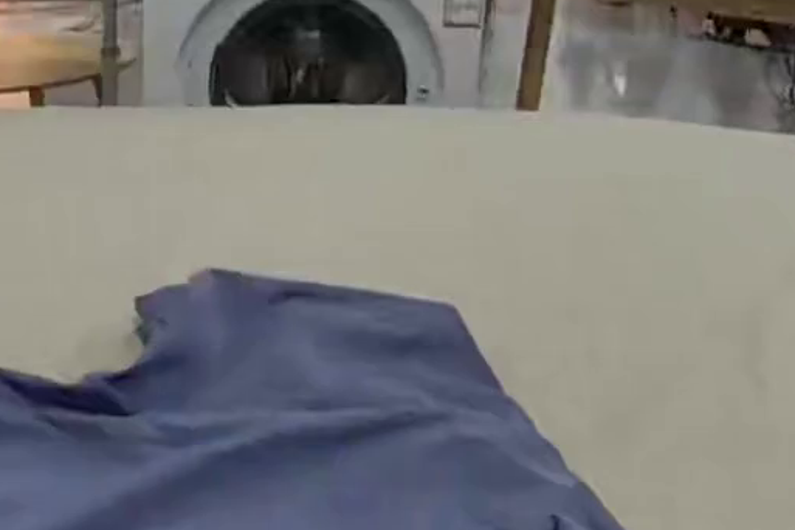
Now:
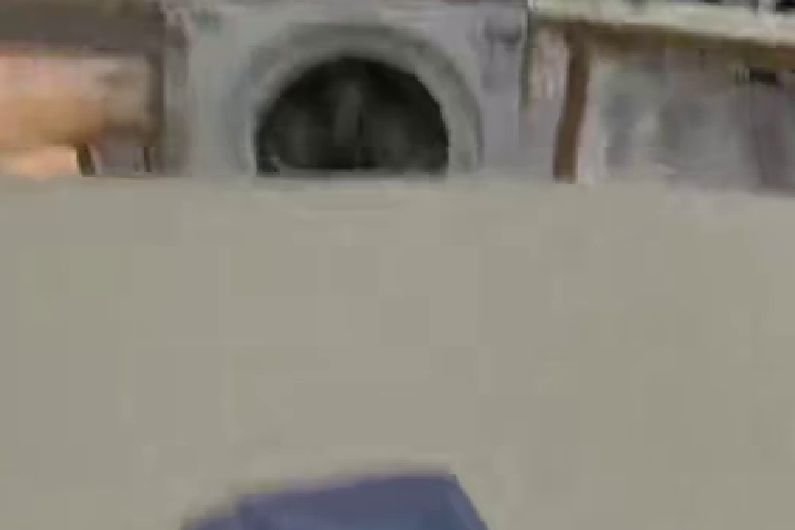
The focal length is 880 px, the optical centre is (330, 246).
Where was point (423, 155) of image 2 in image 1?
[381, 94]
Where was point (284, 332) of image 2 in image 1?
[230, 248]
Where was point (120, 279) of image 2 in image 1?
[61, 200]
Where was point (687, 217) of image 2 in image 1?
[653, 148]
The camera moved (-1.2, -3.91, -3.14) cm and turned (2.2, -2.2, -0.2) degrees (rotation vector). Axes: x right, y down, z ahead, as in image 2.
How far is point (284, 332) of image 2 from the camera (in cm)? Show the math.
Same point in image 1: (230, 248)
Lens distortion: small
Corrected for the turn = (230, 248) rotated by (-2.2, 2.2, 0.2) degrees = (264, 281)
Parallax in y = 281 − 332 = -51 px
Pixels from centre = 281 − 246 = 35 px
Depth = (focal length × move down − pixels from centre × move ahead) / parallax = (880 × (-3.91) − 35 × (-3.14)) / (-51) = (-3440.8 − (-109.9)) / (-51) = -3330.9 / (-51) = 65.3 cm
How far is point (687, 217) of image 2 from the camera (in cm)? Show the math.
Same point in image 1: (653, 148)
Lens distortion: too large to triangulate
Depth by eye ≈ 95.2 cm
